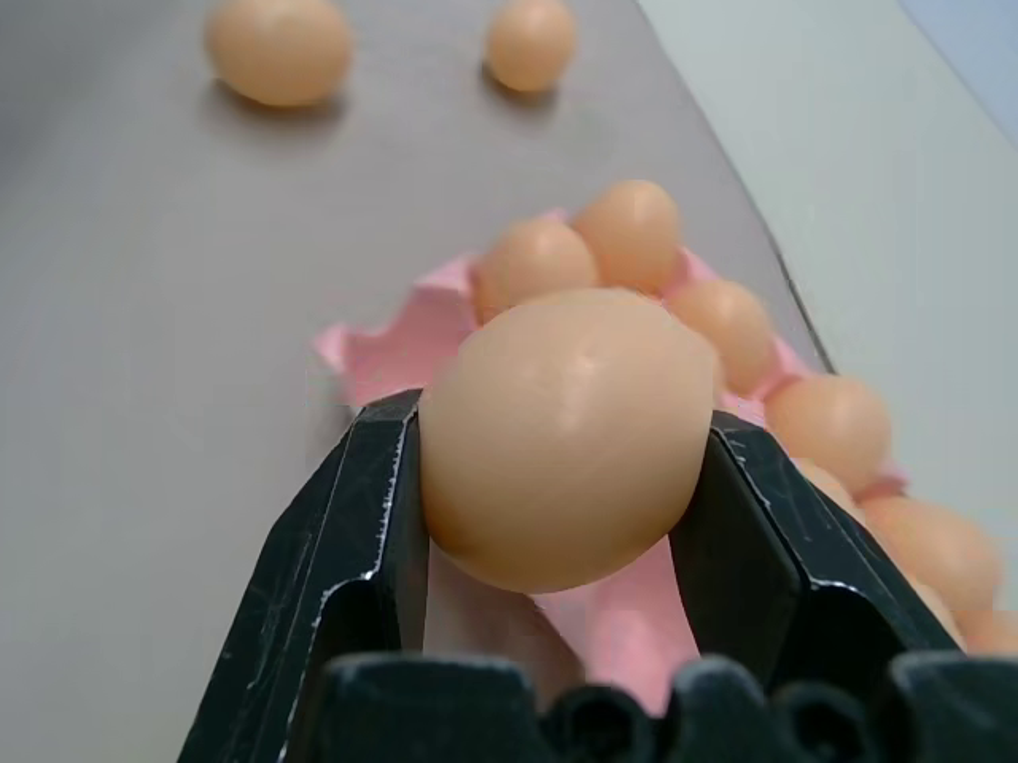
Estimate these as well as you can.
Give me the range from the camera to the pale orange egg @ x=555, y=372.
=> About 7.9 cm.
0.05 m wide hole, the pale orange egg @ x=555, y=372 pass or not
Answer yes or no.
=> Yes.
